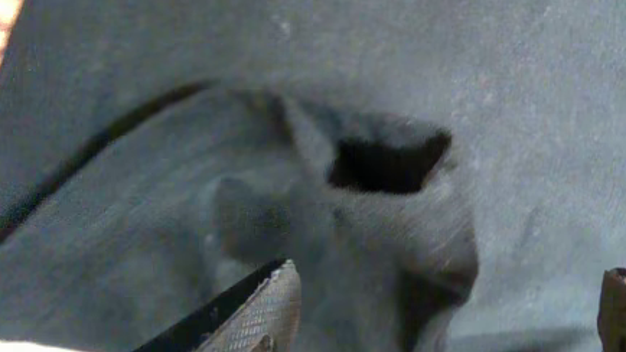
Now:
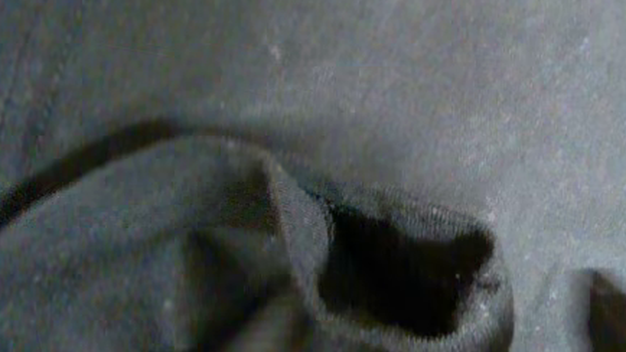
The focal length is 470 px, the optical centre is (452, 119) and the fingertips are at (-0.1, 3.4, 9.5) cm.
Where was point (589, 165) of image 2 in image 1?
[560, 118]
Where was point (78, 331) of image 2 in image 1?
[143, 255]
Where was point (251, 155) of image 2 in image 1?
[270, 93]
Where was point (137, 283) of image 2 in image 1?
[186, 218]
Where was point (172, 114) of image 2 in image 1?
[206, 80]
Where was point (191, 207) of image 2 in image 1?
[224, 152]
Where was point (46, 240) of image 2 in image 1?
[119, 174]
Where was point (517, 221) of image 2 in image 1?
[499, 169]
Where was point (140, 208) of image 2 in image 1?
[186, 151]
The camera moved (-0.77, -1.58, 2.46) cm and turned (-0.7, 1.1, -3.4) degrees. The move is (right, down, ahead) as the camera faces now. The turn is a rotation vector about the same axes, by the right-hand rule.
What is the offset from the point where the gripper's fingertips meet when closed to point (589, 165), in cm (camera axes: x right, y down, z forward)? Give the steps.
Match in image 1: (560, 118)
Lens distortion: small
Without the rotation = (560, 118) rotated by (0.7, -1.1, 3.4) degrees = (551, 118)
Parallax in y = 118 - 165 = -47 px
Pixels from centre = 118 - 119 = -1 px
Depth = (focal length · move down - pixels from centre · move ahead) / parallax = (470 · (-1.58) - (-1) · 2.46) / (-47) = (-742.6 - (-2.46)) / (-47) = -740.14 / (-47) = 15.7 cm
Right of the camera = (x - centre x) · depth / focal length = (589 - 452) · 15.7 / 470 = 4.6 cm
Down from the camera = (y - centre y) · depth / focal length = (165 - 119) · 15.7 / 470 = 1.5 cm
From the fingertips = (right, down, depth) - fingertips = (4.6, 1.5, 15.7) - (-0.1, 3.4, 9.5) = (4.7, -1.9, 6.2) cm
Would closing now pinch that exact spot? no
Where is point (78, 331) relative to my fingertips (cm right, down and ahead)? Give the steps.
Match in image 1: (143, 255)
Lens distortion: small
Without the rotation = (143, 255) rotated by (0.7, -1.1, 3.4) degrees = (123, 232)
Parallax in y = 232 - 331 = -99 px
Pixels from centre = 232 - 119 = 113 px
Depth = (focal length · move down - pixels from centre · move ahead) / parallax = (470 · (-1.58) - 113 · 2.46) / (-99) = (-742.6 - 277.98) / (-99) = -1020.58 / (-99) = 10.3 cm
Right of the camera = (x - centre x) · depth / focal length = (78 - 452) · 10.3 / 470 = -8.2 cm
Down from the camera = (y - centre y) · depth / focal length = (331 - 119) · 10.3 / 470 = 4.6 cm
From the fingertips = (right, down, depth) - fingertips = (-8.2, 4.6, 10.3) - (-0.1, 3.4, 9.5) = (-8.1, 1.2, 0.8) cm
Would closing now pinch that exact spot? no
